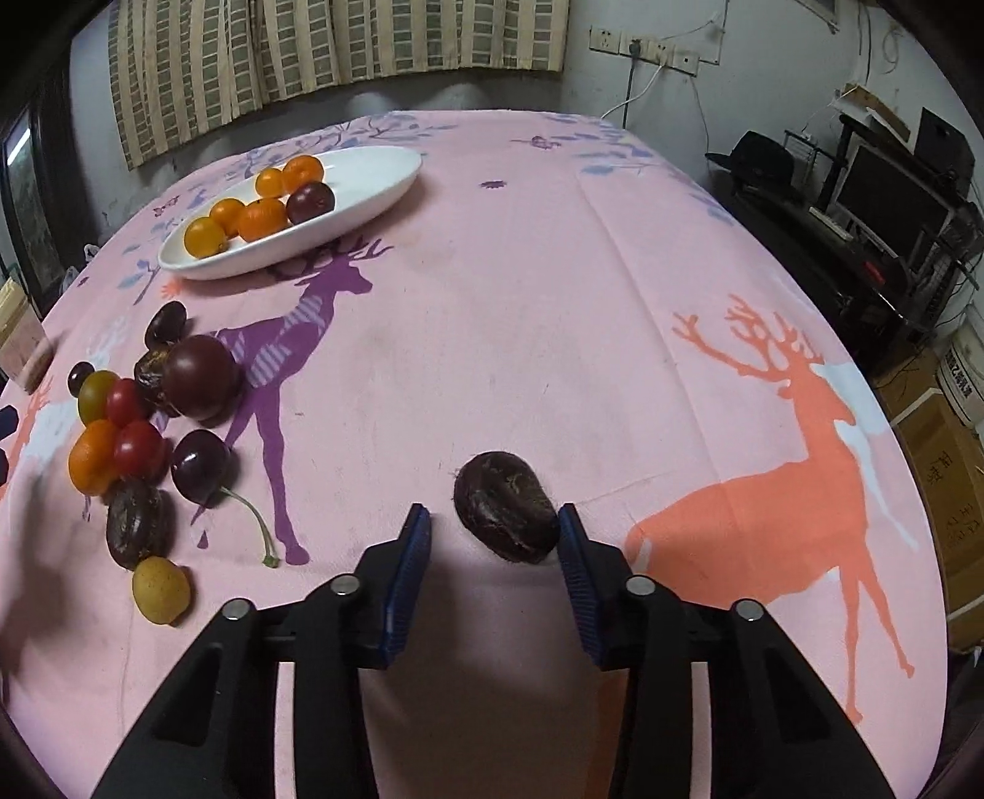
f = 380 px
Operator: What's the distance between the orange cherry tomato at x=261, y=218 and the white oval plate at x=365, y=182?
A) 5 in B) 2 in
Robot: A
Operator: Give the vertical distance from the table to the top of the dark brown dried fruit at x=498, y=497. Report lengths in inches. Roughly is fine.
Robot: 1 in
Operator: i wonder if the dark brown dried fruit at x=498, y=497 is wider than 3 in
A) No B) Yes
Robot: A
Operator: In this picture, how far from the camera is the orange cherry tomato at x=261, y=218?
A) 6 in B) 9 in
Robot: B
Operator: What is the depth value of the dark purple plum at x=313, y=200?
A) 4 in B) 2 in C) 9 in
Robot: C
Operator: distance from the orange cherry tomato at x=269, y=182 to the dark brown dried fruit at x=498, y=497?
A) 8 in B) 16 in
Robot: B
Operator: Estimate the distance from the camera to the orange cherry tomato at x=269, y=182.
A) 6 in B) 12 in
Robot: B
